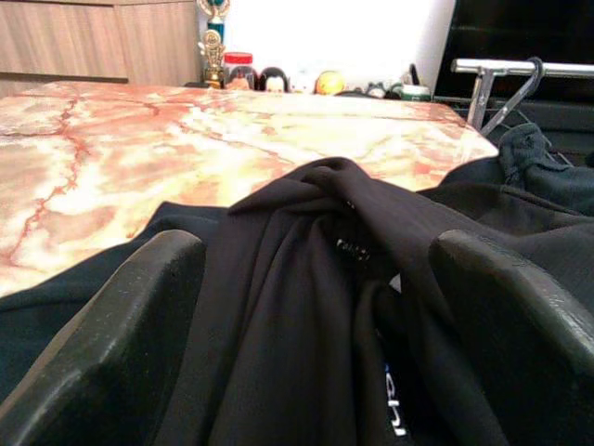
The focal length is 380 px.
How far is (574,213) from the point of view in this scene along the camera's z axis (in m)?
0.18

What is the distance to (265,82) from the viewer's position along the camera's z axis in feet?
4.22

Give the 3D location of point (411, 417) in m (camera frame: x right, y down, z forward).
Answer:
(0.037, 0.064, 0.123)

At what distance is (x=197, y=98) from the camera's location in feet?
2.37

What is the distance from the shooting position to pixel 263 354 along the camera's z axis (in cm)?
13.3

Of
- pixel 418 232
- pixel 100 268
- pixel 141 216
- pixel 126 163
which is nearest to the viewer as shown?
pixel 418 232

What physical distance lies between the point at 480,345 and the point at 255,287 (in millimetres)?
93

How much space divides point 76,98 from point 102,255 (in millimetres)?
618

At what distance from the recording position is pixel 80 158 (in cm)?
44.5

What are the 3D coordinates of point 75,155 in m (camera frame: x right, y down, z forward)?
(-0.270, -0.082, 0.453)

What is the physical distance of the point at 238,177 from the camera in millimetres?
415

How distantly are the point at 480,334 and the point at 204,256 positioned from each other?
70 mm

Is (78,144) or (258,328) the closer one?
(258,328)

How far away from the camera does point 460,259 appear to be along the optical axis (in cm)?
8.7

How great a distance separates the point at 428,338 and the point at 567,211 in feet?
0.39

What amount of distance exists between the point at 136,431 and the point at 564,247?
5.55 inches

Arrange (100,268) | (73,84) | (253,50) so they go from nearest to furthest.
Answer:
(100,268), (73,84), (253,50)

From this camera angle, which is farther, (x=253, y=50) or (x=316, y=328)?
(x=253, y=50)

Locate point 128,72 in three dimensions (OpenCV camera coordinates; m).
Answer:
(-0.387, -0.343, 0.851)

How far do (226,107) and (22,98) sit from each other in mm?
359

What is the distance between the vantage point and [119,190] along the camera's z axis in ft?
1.24

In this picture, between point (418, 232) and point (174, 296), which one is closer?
point (174, 296)

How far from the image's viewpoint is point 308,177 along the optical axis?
0.18 meters
